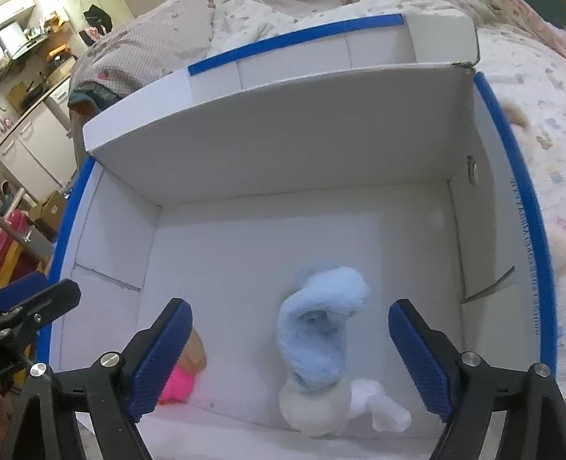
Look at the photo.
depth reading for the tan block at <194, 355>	21.4 cm
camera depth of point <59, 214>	160.0 cm
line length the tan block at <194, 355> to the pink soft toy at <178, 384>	3.3 cm
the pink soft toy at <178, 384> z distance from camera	20.6 cm
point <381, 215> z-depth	22.4 cm
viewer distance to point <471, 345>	14.9 cm
